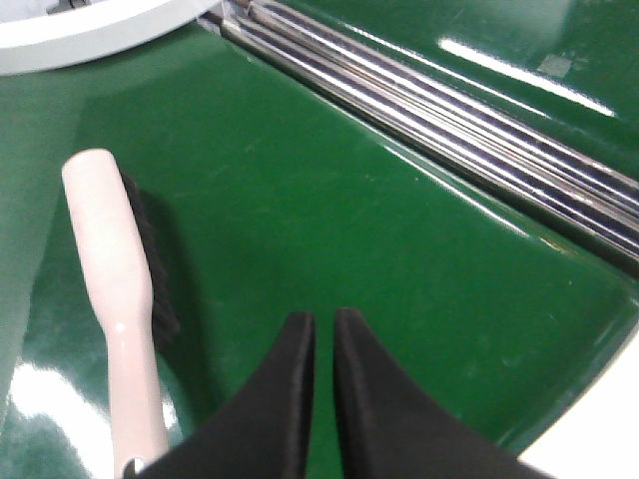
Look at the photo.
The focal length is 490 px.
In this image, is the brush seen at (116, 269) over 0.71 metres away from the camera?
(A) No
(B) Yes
A
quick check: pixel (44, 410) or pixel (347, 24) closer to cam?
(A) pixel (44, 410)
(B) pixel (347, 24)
A
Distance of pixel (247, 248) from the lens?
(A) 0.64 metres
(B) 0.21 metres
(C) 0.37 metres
C
